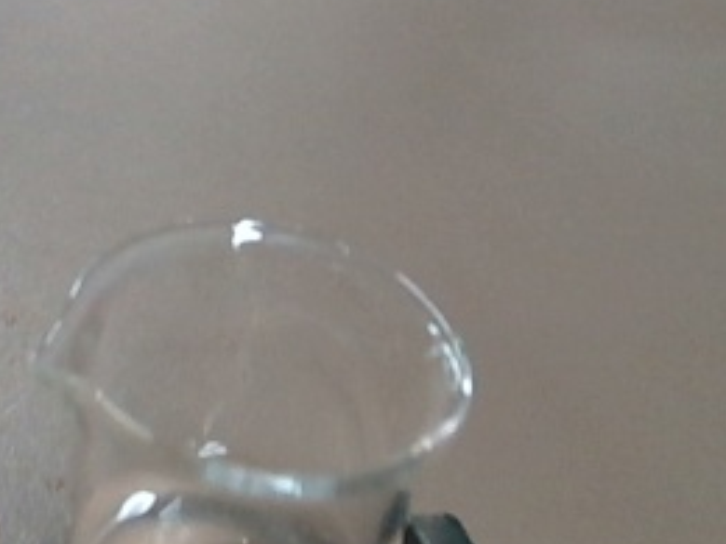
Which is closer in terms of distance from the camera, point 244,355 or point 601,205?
point 244,355

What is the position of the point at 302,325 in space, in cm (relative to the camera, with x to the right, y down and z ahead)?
(-1.3, 1.1, 23.6)

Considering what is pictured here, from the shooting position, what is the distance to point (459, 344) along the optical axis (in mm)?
243

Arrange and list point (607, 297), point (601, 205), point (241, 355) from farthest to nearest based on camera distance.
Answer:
point (601, 205), point (607, 297), point (241, 355)

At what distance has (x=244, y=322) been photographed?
232 millimetres

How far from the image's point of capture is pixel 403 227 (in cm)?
28.0

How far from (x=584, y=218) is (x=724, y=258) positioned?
35 mm

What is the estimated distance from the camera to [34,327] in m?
0.22

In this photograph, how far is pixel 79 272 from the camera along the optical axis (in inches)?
9.26

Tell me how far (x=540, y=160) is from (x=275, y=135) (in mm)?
78

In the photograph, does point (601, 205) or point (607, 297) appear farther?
point (601, 205)

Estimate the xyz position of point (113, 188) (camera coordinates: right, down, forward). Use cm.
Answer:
(-6.2, -2.1, 26.5)

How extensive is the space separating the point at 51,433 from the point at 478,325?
0.333 feet

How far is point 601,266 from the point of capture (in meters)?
0.28

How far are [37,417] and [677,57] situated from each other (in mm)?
298

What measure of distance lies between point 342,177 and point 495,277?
5.1 centimetres

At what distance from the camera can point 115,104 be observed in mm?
301

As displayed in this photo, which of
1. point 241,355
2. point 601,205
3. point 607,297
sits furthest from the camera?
point 601,205

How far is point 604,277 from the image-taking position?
28.0 cm

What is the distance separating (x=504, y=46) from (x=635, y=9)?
0.276ft

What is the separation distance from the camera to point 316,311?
0.24 meters

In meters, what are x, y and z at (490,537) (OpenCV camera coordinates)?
(0.021, 0.046, 0.203)
